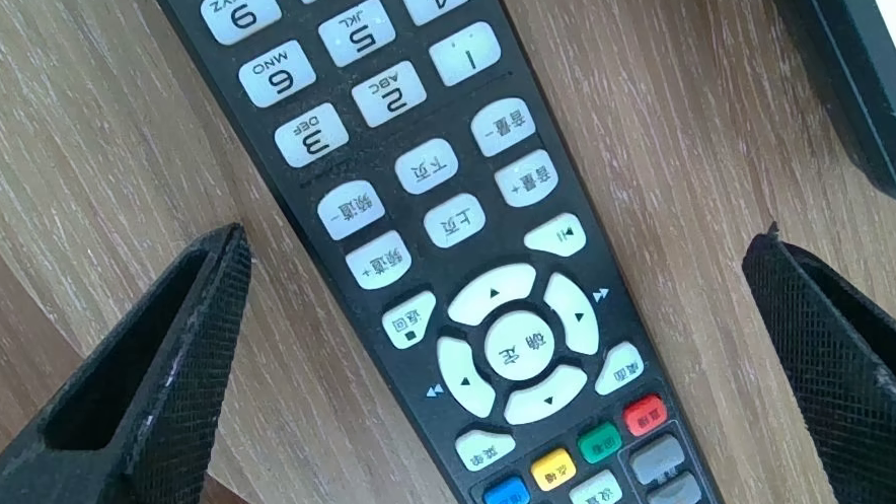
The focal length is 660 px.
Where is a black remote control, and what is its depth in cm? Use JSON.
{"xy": [332, 4], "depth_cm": 10.2}
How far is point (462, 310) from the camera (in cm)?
11.8
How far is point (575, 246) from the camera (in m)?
0.119
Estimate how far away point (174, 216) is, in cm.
12.5
